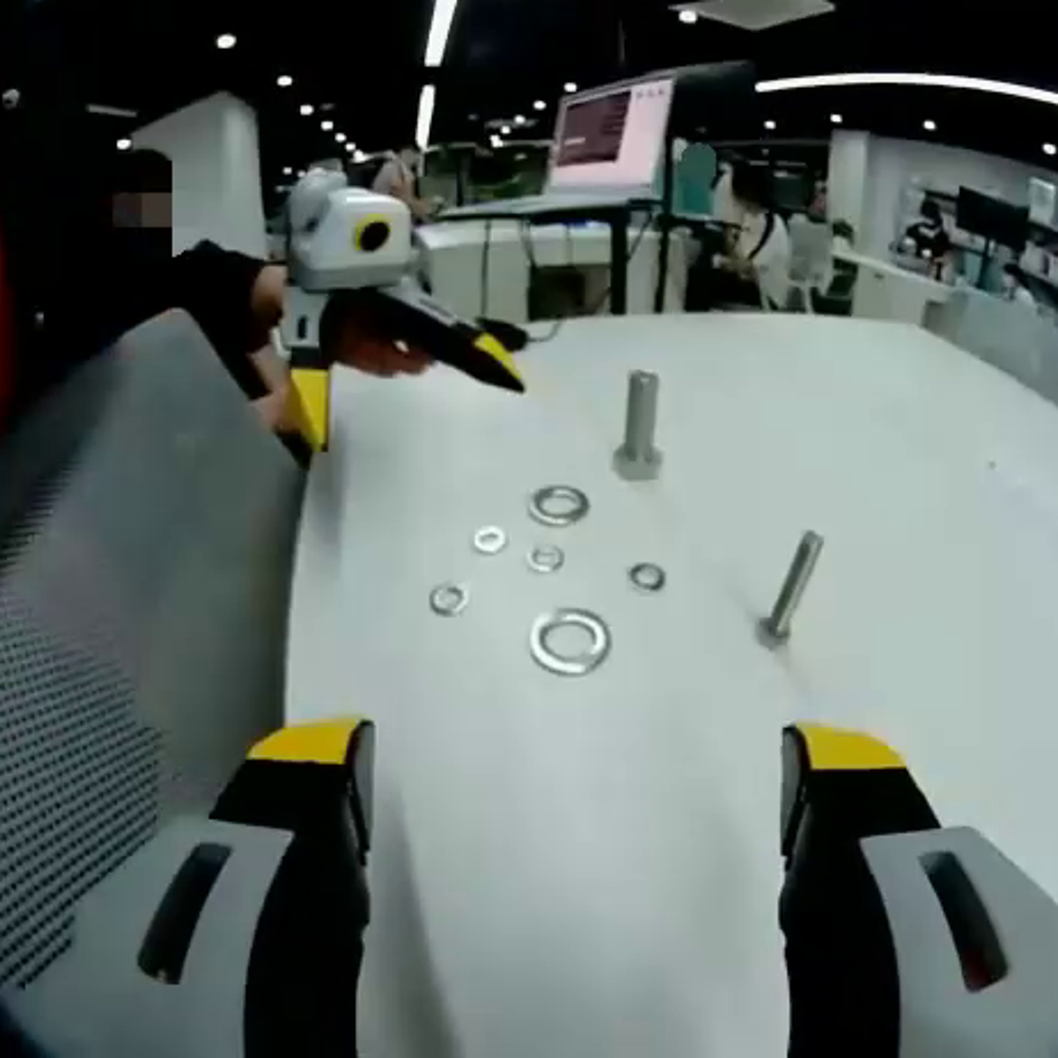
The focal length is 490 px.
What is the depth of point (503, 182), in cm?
376.1
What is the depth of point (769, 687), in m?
0.186
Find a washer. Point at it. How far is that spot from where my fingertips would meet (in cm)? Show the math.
Where the fingertips would meet: at (568, 741), depth ≈ 12.5 cm
Washer: at (568, 666), depth ≈ 20.1 cm
Ahead = object depth - fingertip depth = 20.1 - 12.5 = 7.6 cm
Right of the fingertips ≈ 0.2 cm
Down from the fingertips ≈ 0.1 cm
Distance = √(ahead² + right² + down²) = √(7.6² + 0.2² + 0.1²) = 7.6 cm
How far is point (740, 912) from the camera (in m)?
0.113
